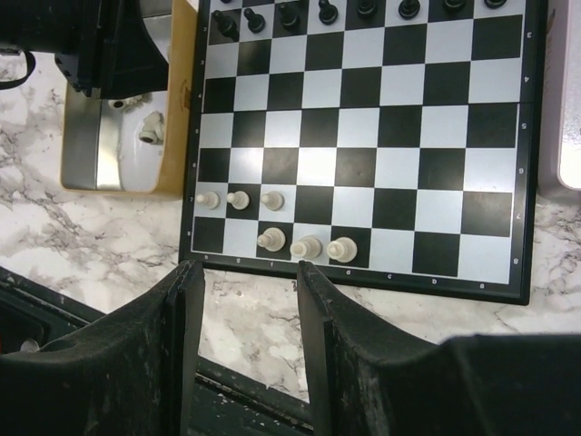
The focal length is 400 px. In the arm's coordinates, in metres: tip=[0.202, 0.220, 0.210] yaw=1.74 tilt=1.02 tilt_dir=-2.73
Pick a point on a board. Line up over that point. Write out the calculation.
Board: at (363, 115)
Where the gripper would land: (339, 265)
Gap right in the image ≈ 0.025 m
Gap up in the image ≈ 0.116 m
Image right, in the arm's axes = (cos(yaw), sin(yaw)) = (cos(1.74), sin(1.74)) = (-0.168, 0.986)
Image up, in the arm's axes = (-sin(yaw), cos(yaw)) = (-0.986, -0.168)
Move = gap right · image right + gap up · image up = 0.025 · (-0.168, 0.986) + 0.116 · (-0.986, -0.168) = (-0.119, 0.005) m
Target = tip + move = (0.202, 0.220) + (-0.119, 0.005) = (0.083, 0.225) m
Distance to move = √((-0.119)² + 0.005²) = 0.119 m
Lined up before moving (within 0.02 m)? 0.119 ≥ 0.02, so no
